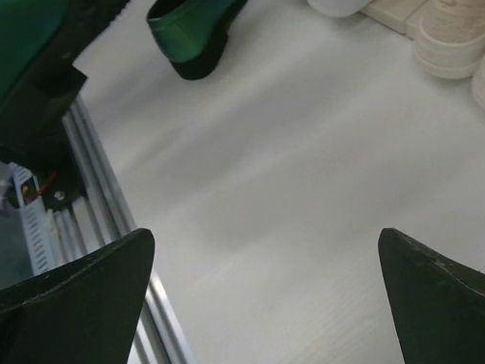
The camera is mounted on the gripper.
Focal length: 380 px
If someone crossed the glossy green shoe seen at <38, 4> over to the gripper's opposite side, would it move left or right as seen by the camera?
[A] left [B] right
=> B
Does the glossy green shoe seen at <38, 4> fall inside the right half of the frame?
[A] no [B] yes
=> A
